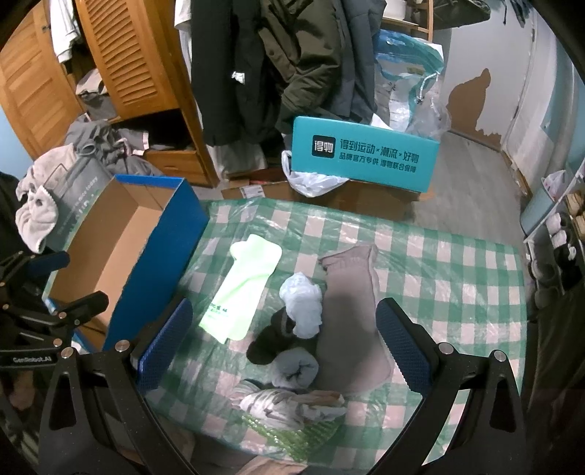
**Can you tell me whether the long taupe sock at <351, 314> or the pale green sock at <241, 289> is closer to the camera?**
The long taupe sock.

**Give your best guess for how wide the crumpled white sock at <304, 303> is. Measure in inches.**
1.9 inches.

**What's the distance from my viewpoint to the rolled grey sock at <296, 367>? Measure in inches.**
9.1 inches.

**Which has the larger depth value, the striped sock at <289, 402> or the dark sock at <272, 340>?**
The dark sock.

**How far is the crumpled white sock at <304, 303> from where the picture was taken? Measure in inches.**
10.4 inches.

